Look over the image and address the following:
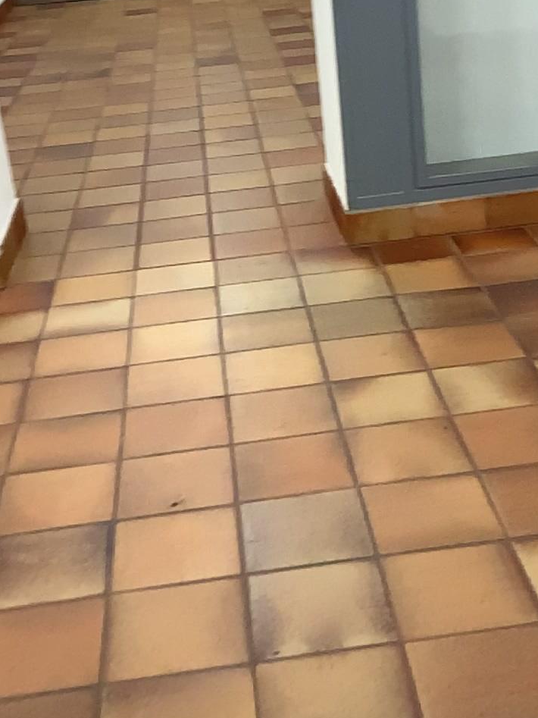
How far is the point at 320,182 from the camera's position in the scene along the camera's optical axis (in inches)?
173

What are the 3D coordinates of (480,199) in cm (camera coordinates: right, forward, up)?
(70, 397, 53)

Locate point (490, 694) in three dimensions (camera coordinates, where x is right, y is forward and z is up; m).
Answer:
(0.35, 1.94, -0.52)

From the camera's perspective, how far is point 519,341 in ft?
10.0

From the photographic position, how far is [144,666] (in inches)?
82.7

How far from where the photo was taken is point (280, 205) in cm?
423

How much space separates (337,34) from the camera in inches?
142

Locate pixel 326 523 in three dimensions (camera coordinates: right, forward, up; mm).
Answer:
(114, 2431, -323)

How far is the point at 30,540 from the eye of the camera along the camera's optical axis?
2.48 metres

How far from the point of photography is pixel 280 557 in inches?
92.2

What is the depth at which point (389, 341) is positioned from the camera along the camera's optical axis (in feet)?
10.3

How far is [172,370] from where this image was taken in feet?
10.3
